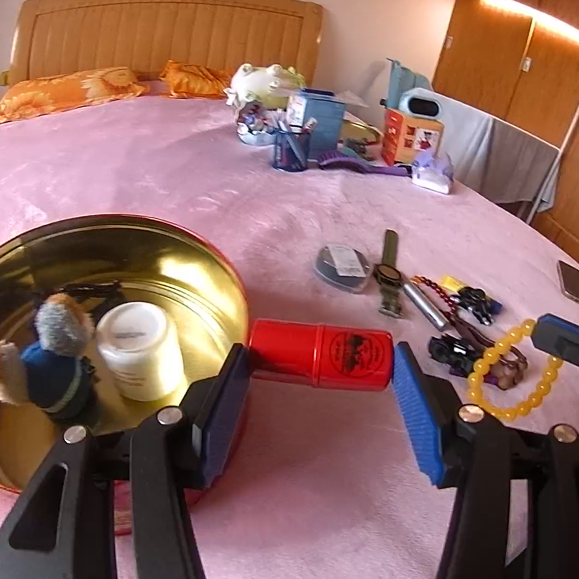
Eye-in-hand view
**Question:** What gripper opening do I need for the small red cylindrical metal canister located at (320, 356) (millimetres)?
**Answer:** 24 millimetres

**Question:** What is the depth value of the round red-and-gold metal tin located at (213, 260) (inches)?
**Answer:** 10.4 inches

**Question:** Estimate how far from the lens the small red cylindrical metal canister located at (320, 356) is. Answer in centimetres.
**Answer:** 11.7 centimetres

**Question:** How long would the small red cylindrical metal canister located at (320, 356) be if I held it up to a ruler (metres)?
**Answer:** 0.052 metres

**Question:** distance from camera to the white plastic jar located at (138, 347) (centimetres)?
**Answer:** 19.2 centimetres

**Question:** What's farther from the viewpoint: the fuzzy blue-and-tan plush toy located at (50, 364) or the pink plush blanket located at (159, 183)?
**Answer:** The pink plush blanket

